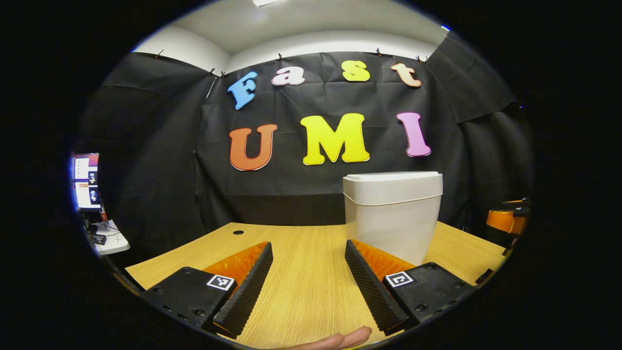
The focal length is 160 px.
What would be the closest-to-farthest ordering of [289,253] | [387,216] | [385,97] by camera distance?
[387,216]
[289,253]
[385,97]

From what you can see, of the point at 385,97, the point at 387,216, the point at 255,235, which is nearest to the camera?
the point at 387,216

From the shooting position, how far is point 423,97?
0.65 m

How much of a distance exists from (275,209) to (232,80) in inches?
42.76

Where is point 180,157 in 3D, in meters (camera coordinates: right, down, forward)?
(-0.759, -0.148, 0.671)

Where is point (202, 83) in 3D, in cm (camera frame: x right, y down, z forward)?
(-79.0, -80.2, 71.7)

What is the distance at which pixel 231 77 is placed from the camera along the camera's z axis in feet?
2.69

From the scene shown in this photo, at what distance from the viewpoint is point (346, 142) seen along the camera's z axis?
29.31 inches

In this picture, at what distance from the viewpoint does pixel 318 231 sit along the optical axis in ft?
2.09

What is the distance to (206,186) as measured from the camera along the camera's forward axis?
2.625ft

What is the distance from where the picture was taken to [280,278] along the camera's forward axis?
30.5 cm

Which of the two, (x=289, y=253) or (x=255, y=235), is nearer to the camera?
(x=289, y=253)

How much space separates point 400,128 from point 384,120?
9.7 centimetres

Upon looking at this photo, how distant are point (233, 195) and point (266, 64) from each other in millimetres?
1087

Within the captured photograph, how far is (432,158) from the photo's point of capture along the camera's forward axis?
2.164 ft

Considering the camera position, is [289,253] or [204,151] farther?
[204,151]

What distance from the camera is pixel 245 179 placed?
80.0 cm

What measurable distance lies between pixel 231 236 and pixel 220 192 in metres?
0.35

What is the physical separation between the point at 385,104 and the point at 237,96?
930 mm

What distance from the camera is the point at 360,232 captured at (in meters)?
0.25

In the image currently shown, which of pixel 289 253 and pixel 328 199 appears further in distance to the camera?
pixel 328 199

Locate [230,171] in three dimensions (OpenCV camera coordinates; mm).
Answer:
(-452, -49, 807)

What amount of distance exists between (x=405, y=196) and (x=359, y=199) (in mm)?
81
